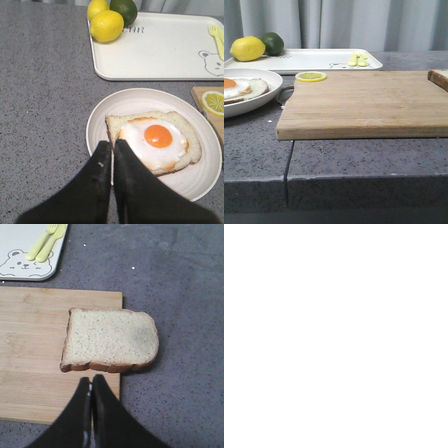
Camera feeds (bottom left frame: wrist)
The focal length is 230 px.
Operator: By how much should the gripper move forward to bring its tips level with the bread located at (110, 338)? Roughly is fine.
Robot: about 22 centimetres
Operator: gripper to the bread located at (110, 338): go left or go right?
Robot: right
